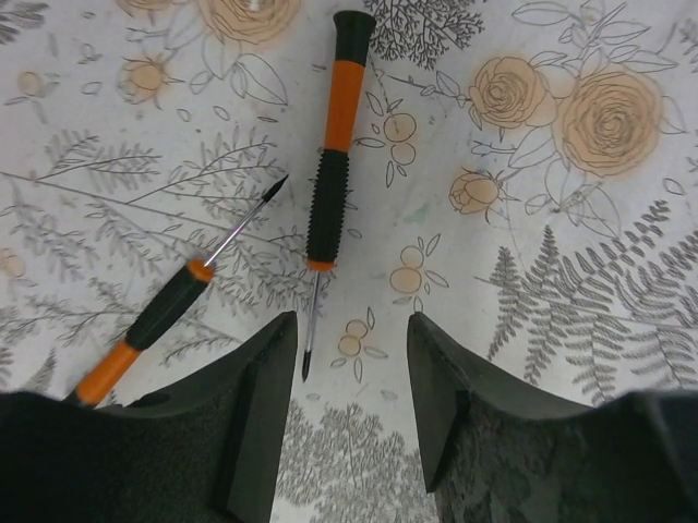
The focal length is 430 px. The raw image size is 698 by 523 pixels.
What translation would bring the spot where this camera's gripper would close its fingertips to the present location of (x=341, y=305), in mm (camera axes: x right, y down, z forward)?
(-4, -2, 29)

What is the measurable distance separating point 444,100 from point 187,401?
142mm

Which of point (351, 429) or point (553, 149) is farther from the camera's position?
point (351, 429)

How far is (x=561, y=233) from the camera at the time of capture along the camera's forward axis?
0.557ft

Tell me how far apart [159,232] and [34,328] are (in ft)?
0.245

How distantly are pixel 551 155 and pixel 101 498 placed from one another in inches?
6.83

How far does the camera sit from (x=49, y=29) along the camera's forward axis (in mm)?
168

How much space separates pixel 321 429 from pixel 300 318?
51 mm

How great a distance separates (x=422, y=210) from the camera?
0.171 metres

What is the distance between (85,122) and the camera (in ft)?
0.567

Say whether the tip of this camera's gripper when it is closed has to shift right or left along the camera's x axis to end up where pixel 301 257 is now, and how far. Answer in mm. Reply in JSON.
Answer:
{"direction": "left", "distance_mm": 20}

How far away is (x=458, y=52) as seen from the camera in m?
0.161

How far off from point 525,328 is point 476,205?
0.055 meters

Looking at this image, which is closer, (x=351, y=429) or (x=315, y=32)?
(x=315, y=32)

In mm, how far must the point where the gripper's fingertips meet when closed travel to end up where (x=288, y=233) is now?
49

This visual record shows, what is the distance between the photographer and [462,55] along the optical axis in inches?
6.35

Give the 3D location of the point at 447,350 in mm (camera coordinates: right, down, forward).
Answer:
(23, 20, 104)

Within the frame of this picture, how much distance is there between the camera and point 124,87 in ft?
0.557

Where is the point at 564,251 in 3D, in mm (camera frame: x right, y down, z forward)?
(85, -6, 171)

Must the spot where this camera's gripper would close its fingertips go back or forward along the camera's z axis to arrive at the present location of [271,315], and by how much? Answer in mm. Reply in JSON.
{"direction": "forward", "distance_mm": 32}

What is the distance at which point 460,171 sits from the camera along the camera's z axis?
0.168m

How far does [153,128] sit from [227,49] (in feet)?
0.142

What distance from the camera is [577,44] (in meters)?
0.159

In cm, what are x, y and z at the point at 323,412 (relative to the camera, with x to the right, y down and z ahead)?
(-1.3, 6.4, 18.7)

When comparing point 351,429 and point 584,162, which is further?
point 351,429
